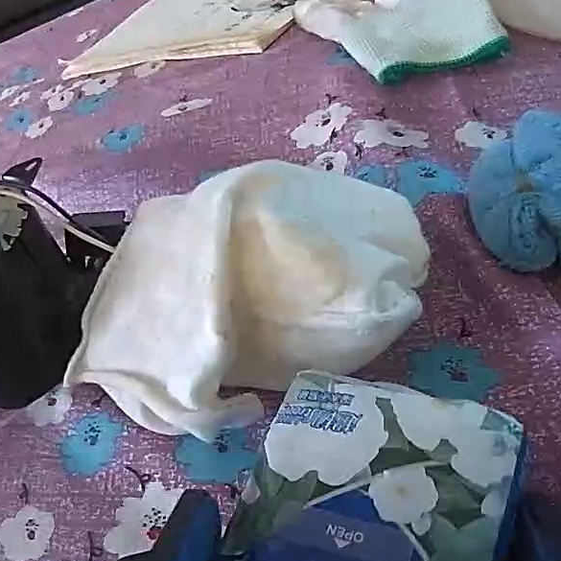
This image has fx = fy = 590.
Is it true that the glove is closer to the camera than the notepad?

yes

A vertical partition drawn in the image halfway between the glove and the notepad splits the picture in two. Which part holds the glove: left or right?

right

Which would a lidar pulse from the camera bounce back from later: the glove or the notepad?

the notepad

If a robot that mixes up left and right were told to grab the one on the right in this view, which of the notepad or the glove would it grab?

the notepad

